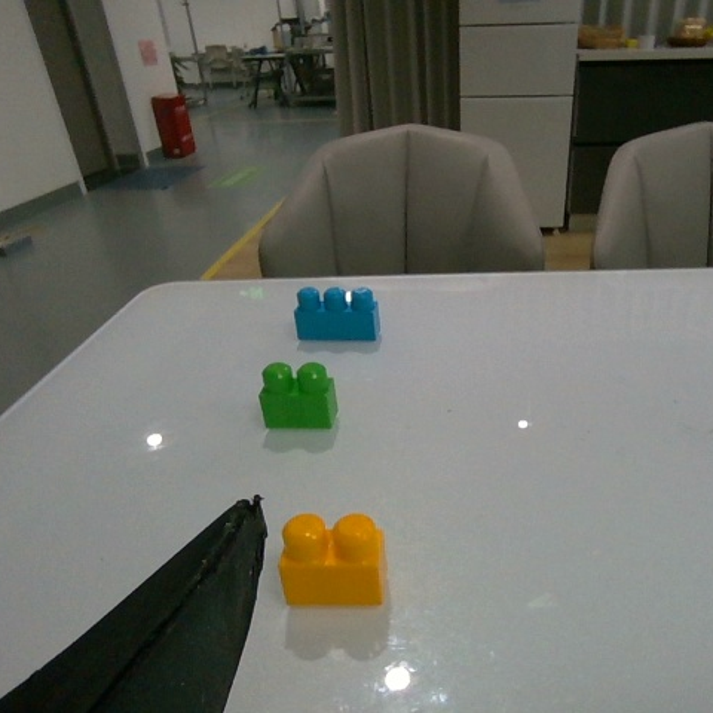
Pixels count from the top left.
Point to the yellow block, then give the depth in centimeters.
column 333, row 559, 36.5 centimetres
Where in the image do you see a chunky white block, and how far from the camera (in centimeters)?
I can't spot any chunky white block.
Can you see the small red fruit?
Nope
